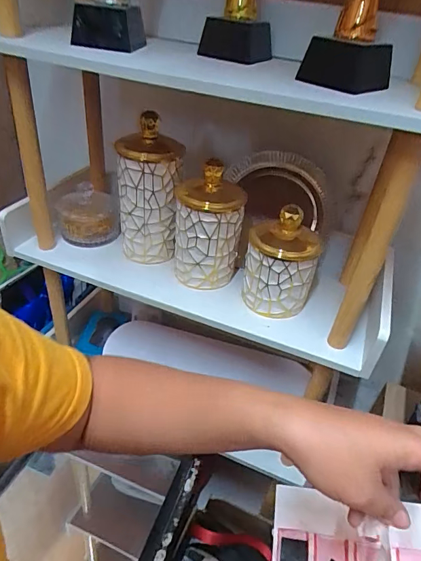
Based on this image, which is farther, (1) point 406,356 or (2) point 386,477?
(1) point 406,356

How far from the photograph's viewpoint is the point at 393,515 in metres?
0.282

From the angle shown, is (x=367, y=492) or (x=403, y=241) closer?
(x=367, y=492)

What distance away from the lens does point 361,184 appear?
776mm

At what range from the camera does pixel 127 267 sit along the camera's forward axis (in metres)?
0.687

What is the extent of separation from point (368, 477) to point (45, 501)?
1.842m

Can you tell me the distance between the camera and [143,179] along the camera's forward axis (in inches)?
23.80

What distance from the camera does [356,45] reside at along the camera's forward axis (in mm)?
456

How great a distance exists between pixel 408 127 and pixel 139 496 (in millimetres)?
946

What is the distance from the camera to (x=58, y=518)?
169.5cm

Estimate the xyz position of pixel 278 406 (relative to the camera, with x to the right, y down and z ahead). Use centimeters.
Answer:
(4.9, 9.0, 28.9)

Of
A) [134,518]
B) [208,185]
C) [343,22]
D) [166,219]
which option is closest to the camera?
[343,22]

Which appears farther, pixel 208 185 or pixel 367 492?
pixel 208 185

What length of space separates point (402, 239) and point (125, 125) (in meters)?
0.557

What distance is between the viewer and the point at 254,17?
0.536 meters

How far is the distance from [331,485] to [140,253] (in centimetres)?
49.4

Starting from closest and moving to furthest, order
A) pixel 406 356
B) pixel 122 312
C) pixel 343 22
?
pixel 343 22 < pixel 406 356 < pixel 122 312

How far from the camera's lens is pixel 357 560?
36.1 centimetres

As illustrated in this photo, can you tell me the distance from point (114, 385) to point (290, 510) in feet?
0.684

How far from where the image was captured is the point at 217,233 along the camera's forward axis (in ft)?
1.923

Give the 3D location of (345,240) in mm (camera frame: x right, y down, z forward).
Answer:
(233, -69, 697)

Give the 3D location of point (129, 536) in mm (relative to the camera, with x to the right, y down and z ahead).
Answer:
(-219, 691, 1088)

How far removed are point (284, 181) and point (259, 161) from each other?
59mm
